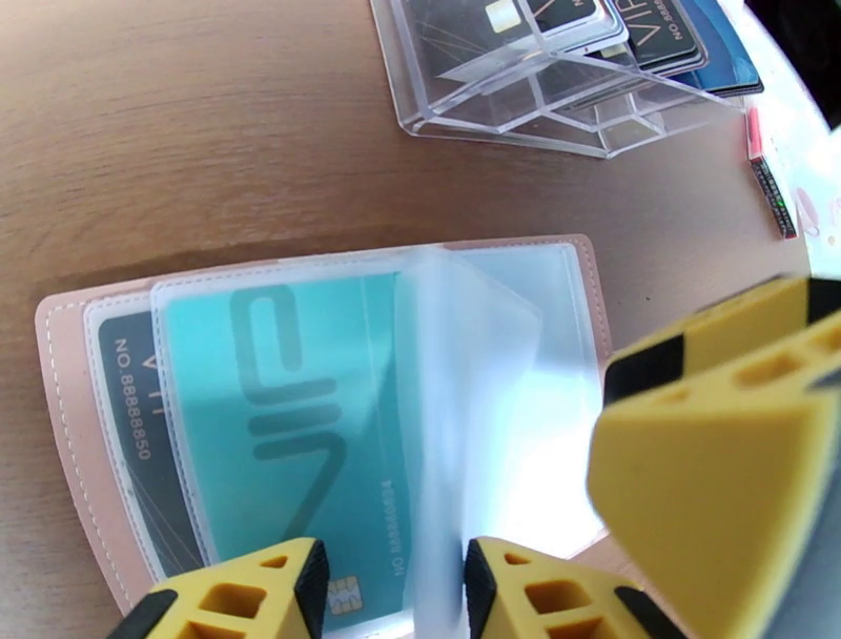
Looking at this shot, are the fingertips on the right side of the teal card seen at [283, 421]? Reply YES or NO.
YES.

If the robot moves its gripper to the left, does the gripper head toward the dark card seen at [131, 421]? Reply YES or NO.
YES.

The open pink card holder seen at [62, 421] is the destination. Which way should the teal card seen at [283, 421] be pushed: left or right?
Left.

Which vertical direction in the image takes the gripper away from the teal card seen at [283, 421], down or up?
Down.

